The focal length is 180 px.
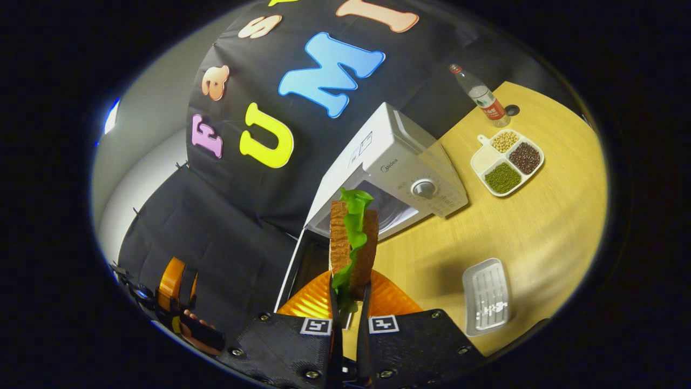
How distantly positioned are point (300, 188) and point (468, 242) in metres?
0.727

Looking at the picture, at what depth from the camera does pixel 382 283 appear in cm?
10.5

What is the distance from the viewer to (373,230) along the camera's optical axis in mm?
114

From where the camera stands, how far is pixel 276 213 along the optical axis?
0.923 metres

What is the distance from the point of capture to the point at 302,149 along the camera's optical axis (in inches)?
25.97

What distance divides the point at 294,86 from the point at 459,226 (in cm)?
69.4

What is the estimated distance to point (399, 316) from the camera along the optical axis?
2.40 inches

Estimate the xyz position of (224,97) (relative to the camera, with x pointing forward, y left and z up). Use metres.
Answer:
(0.506, 0.563, 0.528)

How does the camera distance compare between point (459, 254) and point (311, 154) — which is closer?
point (459, 254)

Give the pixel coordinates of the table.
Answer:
[540, 227]

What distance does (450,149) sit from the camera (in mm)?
446

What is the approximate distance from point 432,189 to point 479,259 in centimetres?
18.2

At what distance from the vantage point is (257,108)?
0.546 metres

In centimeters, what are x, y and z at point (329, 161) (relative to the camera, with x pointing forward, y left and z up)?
(67.5, 7.1, 16.9)

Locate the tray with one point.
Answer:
[487, 296]

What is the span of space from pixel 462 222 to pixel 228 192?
1.149 metres

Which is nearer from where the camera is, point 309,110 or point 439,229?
point 439,229

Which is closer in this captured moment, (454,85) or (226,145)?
(454,85)

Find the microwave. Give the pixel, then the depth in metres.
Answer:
[402,162], 0.255 metres

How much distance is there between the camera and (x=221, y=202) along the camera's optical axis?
877 mm
